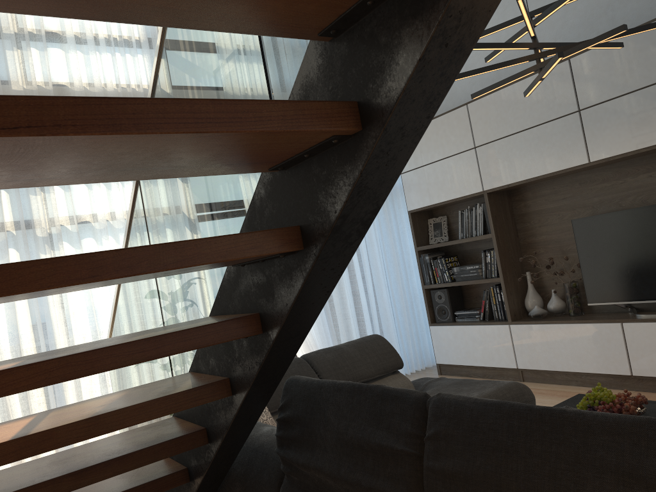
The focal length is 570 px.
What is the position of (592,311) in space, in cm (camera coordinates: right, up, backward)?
(216, -54, -464)

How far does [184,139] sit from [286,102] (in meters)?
0.17

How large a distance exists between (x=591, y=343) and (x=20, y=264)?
4.31m

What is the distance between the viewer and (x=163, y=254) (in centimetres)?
100

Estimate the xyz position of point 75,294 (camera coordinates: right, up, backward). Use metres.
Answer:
(-1.93, -0.37, -4.35)

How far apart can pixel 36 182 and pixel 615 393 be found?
170 inches

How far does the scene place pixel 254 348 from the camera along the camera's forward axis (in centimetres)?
142

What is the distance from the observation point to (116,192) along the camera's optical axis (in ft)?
14.8

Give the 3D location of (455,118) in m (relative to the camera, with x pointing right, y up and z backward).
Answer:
(1.15, 1.15, -5.13)

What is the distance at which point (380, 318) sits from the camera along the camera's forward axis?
234 inches

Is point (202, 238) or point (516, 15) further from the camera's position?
point (516, 15)

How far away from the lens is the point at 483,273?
5.15m

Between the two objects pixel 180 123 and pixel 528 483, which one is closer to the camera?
pixel 180 123

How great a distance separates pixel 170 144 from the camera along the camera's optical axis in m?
0.83

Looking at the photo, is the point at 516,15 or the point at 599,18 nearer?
the point at 599,18

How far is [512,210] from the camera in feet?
16.9

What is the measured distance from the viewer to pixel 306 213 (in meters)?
1.14

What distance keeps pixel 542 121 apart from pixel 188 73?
3.50 metres

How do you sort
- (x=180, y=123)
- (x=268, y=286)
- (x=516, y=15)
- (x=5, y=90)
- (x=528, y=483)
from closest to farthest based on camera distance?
(x=180, y=123)
(x=528, y=483)
(x=268, y=286)
(x=5, y=90)
(x=516, y=15)

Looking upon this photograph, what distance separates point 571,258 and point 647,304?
680 millimetres

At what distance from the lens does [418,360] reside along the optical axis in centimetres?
604

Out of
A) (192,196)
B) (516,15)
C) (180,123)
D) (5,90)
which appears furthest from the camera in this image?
(516,15)

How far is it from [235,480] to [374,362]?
184 centimetres
